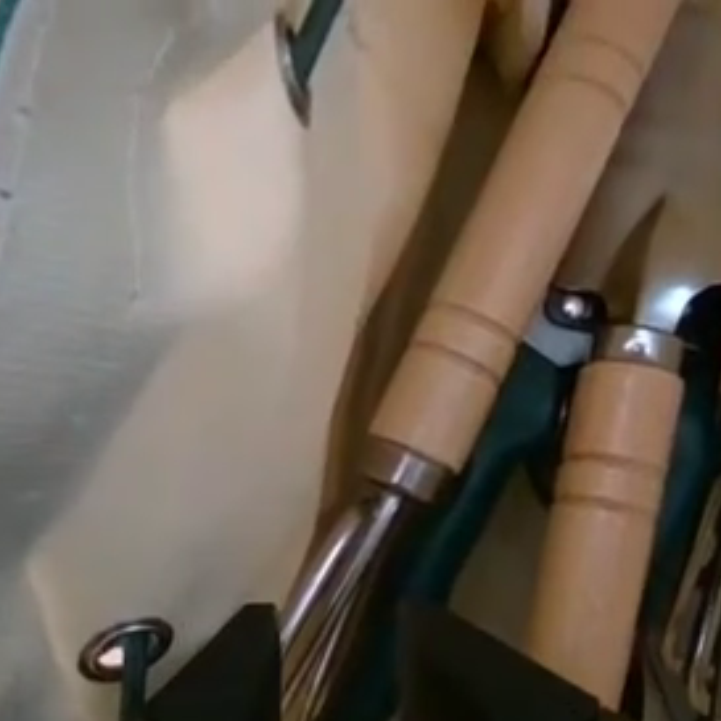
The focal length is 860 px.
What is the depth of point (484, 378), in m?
0.132
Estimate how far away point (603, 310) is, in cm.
14.4
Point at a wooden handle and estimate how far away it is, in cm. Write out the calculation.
Pixel: (545, 172)
Endpoints: (481, 195), (569, 237)
Span in the image = √((569 - 481)² + (237 - 195)²) = 98 px
True span ≈ 1.5 cm
Depth = focal length × true span / span in the image = 860 × 1.5 / 98 = 13.2 cm
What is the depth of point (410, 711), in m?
0.098
